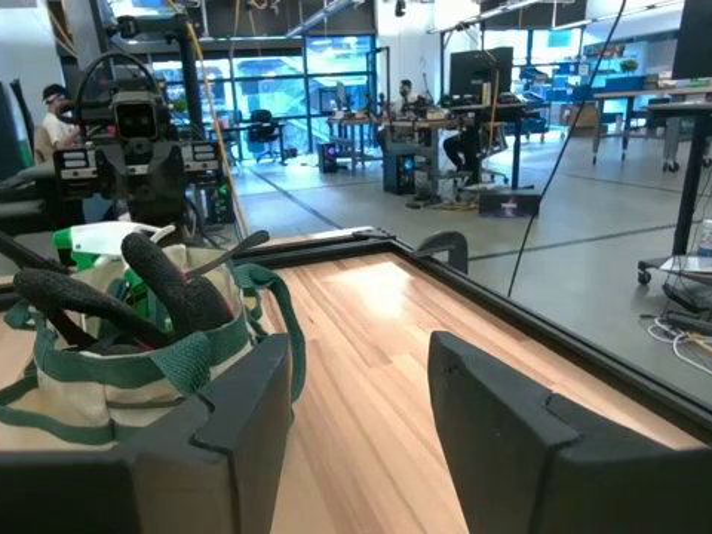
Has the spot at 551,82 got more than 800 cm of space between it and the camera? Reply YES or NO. NO
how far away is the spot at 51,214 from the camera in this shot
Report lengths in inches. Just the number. 41.2
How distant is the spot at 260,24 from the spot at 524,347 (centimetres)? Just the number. 561.1
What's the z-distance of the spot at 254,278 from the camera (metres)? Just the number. 0.314
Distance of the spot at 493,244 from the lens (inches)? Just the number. 140.8
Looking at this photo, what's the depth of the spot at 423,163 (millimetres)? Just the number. 5123
